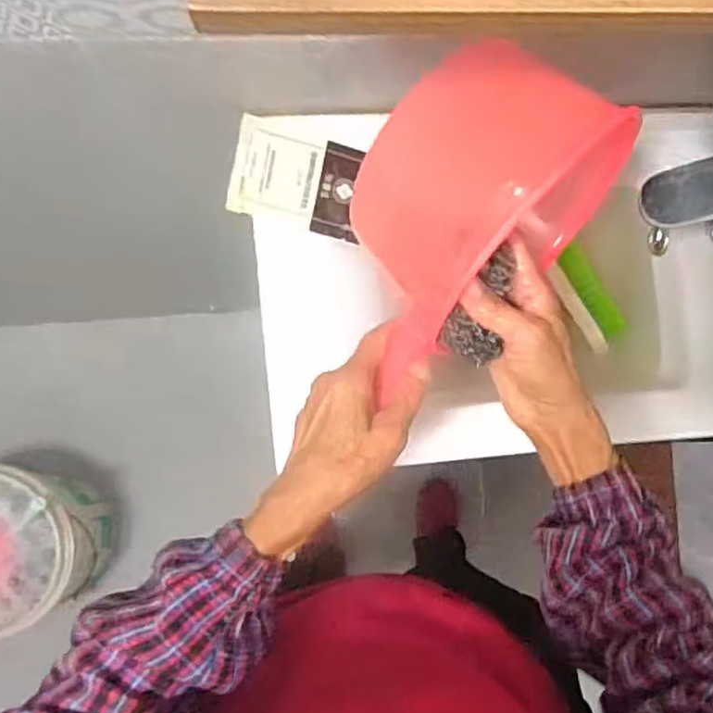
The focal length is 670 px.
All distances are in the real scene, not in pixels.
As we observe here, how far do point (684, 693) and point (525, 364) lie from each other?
0.680 feet

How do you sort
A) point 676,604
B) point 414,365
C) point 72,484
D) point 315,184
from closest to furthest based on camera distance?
point 676,604 → point 414,365 → point 315,184 → point 72,484

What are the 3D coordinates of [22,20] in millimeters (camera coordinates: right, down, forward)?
(-199, -205, 503)

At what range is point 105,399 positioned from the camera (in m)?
1.38

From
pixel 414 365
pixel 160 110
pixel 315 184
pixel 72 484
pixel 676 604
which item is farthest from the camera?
pixel 160 110

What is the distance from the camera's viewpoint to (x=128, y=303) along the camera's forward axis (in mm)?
1789

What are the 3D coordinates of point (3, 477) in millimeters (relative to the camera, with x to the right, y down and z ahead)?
(-524, 201, 1150)

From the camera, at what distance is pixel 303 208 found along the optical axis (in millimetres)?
616

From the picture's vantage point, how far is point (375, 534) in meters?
1.35

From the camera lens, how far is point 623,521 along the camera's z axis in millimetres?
370

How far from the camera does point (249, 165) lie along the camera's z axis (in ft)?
2.02

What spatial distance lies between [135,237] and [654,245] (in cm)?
137.7

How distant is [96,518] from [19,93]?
86.1cm

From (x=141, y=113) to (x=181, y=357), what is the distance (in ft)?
1.76

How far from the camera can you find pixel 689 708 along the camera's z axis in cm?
32.1

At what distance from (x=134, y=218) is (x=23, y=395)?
20.37 inches

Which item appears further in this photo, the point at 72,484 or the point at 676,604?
the point at 72,484

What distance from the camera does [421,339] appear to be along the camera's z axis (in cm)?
43.0

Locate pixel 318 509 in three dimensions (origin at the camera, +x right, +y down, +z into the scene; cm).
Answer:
(-1.8, 9.1, 38.8)

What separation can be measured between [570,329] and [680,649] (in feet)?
1.17

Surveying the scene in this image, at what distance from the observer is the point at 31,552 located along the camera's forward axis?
116.0 cm

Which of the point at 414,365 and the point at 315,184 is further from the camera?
the point at 315,184
